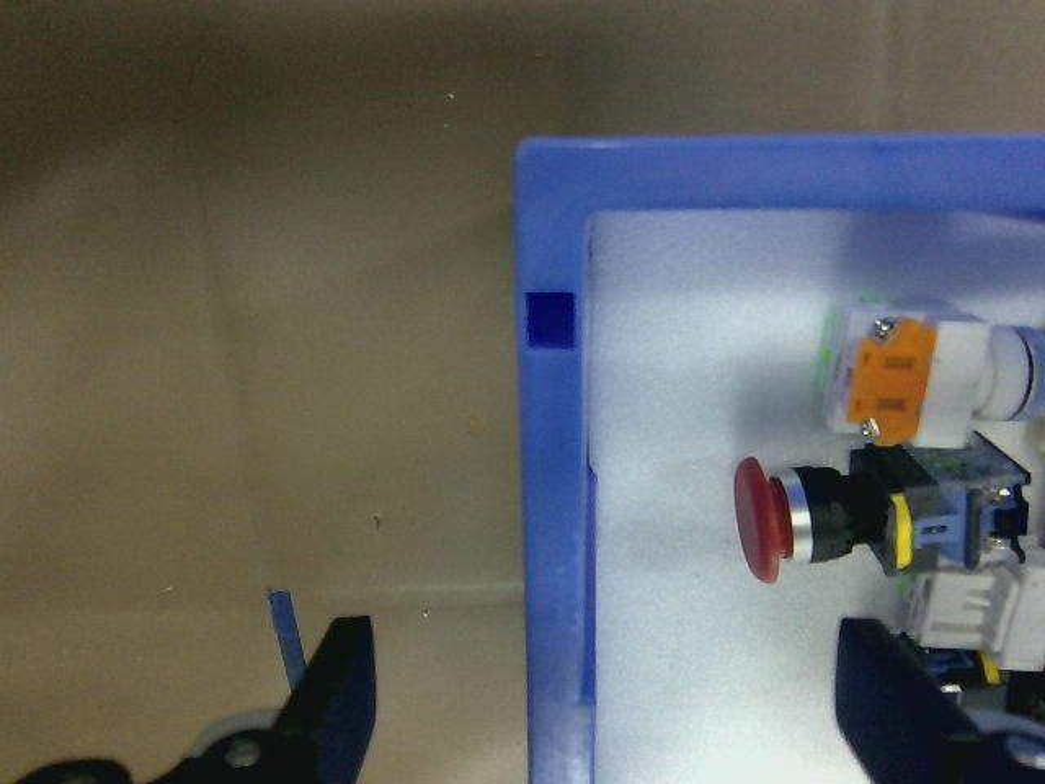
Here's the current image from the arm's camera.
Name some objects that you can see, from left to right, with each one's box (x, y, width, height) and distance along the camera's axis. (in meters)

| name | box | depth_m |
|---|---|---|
| blue tape strip | [268, 590, 37, 99] | 0.320 |
| blue plastic tray | [516, 136, 529, 648] | 0.122 |
| red emergency stop button | [733, 457, 61, 126] | 0.221 |
| white plastic connector | [905, 547, 140, 124] | 0.231 |

